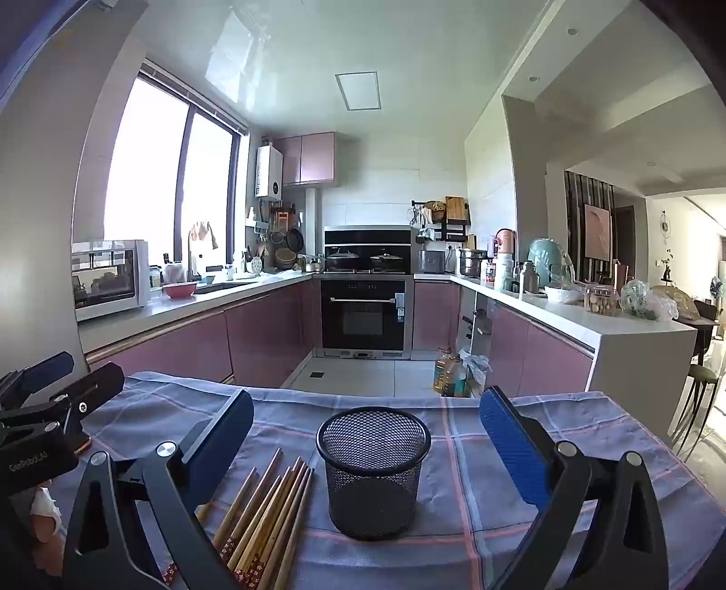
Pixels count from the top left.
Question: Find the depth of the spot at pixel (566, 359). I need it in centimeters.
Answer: 61.6 centimeters

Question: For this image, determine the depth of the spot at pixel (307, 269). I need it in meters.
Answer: 2.679 meters

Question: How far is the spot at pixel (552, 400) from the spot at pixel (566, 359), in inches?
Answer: 14.1 inches

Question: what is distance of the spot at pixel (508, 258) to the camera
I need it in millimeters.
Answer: 1598 millimeters

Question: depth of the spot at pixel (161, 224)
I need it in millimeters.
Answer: 1332 millimeters

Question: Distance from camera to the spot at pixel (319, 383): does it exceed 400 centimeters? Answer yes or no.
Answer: no

